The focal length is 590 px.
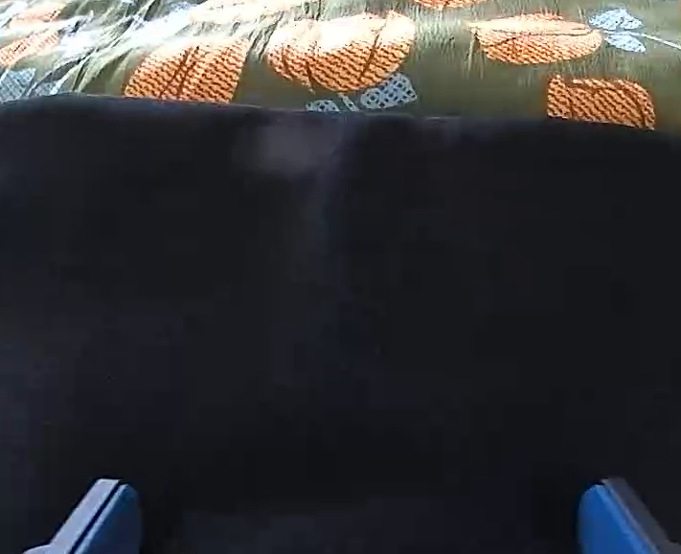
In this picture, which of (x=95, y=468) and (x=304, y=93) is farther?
(x=304, y=93)

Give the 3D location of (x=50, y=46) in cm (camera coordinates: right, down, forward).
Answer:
(-12.2, -9.9, 21.4)

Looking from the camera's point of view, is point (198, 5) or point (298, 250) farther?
point (198, 5)

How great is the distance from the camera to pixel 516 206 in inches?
5.16

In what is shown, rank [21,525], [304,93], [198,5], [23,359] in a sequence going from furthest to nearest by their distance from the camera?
[198,5]
[304,93]
[23,359]
[21,525]

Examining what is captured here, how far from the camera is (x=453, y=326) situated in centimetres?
11.9

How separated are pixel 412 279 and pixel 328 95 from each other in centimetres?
7.0

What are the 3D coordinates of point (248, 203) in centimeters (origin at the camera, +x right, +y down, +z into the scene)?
(-2.3, -1.8, 14.4)

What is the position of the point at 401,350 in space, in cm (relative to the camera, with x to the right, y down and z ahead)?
(1.2, 1.5, 11.8)

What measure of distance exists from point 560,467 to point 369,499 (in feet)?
0.12

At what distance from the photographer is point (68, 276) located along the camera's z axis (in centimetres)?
13.9

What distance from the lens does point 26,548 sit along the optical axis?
0.342 ft

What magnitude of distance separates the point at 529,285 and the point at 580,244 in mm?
17

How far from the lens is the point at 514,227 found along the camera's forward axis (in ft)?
0.42

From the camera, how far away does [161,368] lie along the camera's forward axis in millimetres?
123

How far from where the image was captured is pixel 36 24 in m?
0.23

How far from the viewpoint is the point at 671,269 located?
0.12m

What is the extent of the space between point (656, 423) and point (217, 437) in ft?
0.29

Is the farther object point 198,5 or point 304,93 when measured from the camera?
point 198,5

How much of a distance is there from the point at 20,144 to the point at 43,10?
131 millimetres

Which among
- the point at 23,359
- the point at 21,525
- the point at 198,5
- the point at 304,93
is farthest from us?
the point at 198,5

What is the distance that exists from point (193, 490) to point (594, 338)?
0.285ft

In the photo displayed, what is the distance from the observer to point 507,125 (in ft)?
0.48
